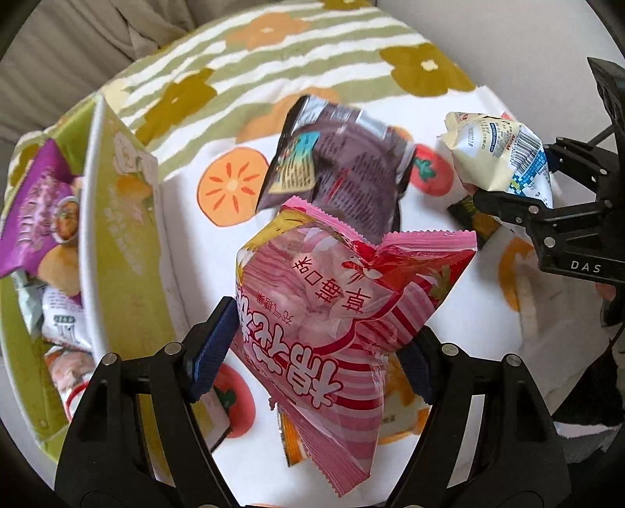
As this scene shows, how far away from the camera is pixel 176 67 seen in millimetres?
501

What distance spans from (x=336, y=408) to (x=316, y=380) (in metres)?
0.01

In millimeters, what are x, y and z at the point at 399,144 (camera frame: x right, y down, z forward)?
(64, -72, 161)

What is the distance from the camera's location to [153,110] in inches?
18.07

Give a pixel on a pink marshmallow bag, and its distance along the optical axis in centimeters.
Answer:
[344, 308], 8.1 centimeters

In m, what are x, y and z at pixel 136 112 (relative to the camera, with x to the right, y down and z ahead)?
(-0.507, -0.370, 0.471)

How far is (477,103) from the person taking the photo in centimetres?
21.5

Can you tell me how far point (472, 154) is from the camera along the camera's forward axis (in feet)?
0.39

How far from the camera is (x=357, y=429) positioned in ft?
0.23

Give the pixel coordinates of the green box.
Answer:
[125, 218]

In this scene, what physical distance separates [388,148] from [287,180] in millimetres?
74

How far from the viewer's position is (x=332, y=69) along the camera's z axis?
0.45m

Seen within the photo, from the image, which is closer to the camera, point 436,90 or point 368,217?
point 368,217

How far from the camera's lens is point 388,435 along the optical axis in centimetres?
10.2

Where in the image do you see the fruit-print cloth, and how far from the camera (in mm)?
(468, 312), 170 mm

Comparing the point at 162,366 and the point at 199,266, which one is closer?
the point at 162,366

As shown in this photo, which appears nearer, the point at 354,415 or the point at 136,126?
the point at 354,415

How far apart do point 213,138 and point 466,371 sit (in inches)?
20.11

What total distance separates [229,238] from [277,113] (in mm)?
338

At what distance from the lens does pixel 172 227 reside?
0.20 meters

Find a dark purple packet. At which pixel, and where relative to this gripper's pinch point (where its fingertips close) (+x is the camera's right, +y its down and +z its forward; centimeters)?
(335, 167), offset (1.4, -8.2, 1.7)
